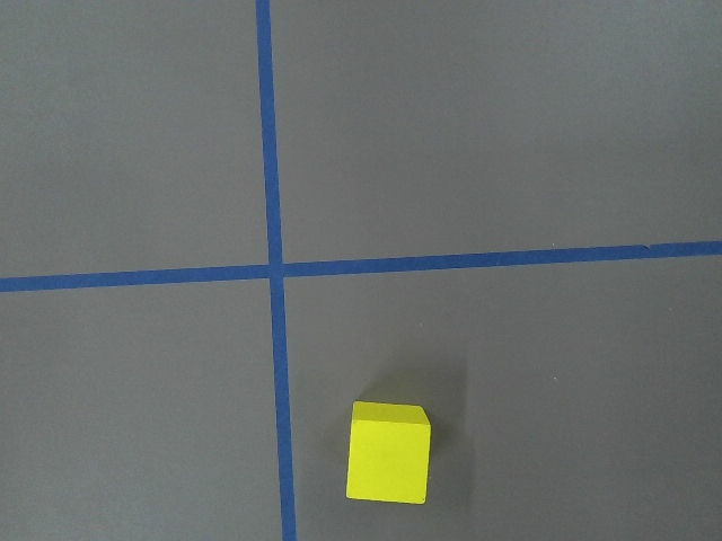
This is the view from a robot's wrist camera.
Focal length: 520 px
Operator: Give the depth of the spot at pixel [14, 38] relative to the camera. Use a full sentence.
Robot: Looking through the camera, the spot at pixel [14, 38] is about 377 mm away.
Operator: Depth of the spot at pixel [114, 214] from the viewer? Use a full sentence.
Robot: The spot at pixel [114, 214] sits 376 mm from the camera.
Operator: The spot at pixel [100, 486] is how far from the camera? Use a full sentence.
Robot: In camera coordinates, the spot at pixel [100, 486] has a depth of 375 mm.
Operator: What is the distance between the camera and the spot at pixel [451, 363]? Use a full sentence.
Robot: The spot at pixel [451, 363] has a depth from the camera of 374 mm.
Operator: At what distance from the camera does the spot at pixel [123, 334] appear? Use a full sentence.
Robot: The photo places the spot at pixel [123, 334] at a depth of 375 mm.
